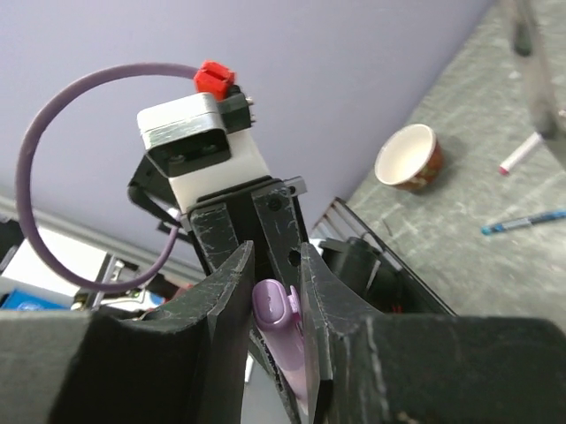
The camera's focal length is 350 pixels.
Prompt: Check the distance from my fingertips to the thin blue pen. Measure in metres. Number only.
Response: 0.410

